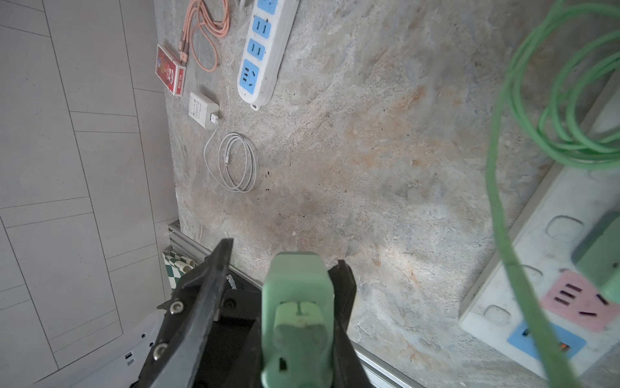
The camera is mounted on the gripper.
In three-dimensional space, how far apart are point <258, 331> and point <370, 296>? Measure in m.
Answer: It comes to 0.271 m.
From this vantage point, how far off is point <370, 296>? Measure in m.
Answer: I'd estimate 0.307 m.
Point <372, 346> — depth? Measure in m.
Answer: 0.322 m, roughly.
